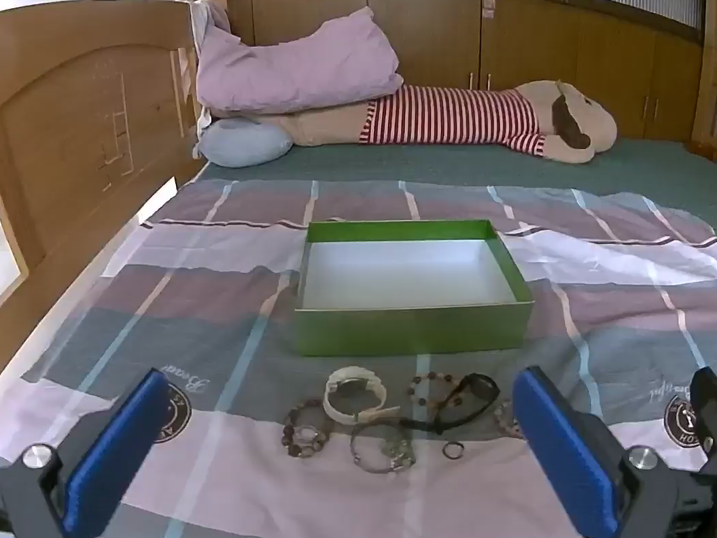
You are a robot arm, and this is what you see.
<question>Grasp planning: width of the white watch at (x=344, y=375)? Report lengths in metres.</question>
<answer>I'd say 0.066 metres.</answer>
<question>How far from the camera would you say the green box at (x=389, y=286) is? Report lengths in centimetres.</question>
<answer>Roughly 58.5 centimetres.</answer>
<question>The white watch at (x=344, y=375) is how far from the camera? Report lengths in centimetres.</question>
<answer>41.4 centimetres from the camera.</answer>
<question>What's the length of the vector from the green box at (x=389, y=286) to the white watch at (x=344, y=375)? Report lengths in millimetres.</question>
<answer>It's about 199 millimetres.</answer>
